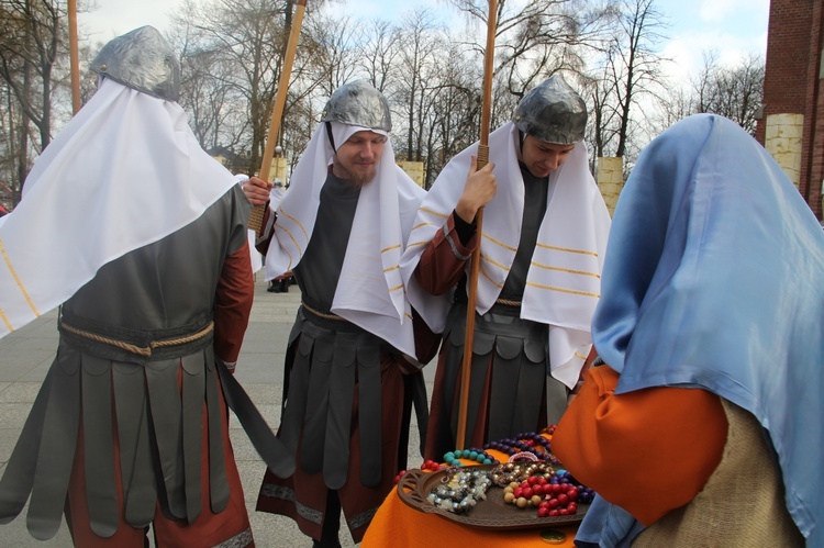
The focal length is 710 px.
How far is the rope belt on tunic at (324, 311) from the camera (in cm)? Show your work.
Edges: (299, 306), (346, 323)
Real size: about 19.2 cm
Size in the image = sqrt((346 - 299)^2 + (323 - 306)^2) = 50 px
Distance from the camera = focal length * real size / size in the image = 710 * 19.2 / 50 = 272.6 cm
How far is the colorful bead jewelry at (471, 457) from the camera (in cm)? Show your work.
Edges: (443, 459), (493, 456)
Real size: about 13.7 cm
Size in the image = sqrt((493 - 443)^2 + (459 - 456)^2) = 50 px
Distance from the camera = focal length * real size / size in the image = 710 * 13.7 / 50 = 194.5 cm
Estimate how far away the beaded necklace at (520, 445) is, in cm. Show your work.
Edges: (485, 448), (550, 442)
Real size: about 18.3 cm
Size in the image = sqrt((550 - 485)^2 + (448 - 442)^2) = 65 px
Distance from the camera = focal length * real size / size in the image = 710 * 18.3 / 65 = 199.9 cm
